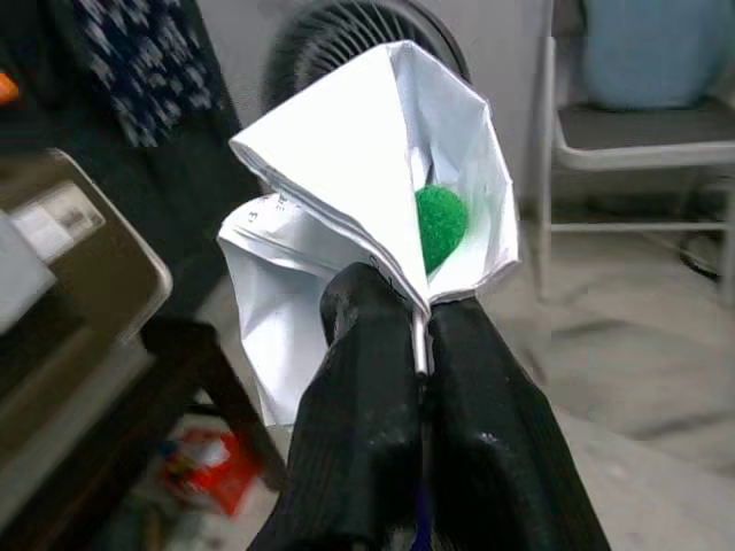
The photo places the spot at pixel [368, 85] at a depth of 0.101 meters.
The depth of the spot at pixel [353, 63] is 0.103 meters.
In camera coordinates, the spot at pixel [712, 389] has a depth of 0.908 meters.
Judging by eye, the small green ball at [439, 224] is 0.099 meters from the camera.
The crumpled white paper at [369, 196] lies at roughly 0.085 meters from the camera.
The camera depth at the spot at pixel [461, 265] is 0.091 meters.
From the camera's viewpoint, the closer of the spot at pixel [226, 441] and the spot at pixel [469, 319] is the spot at pixel [469, 319].
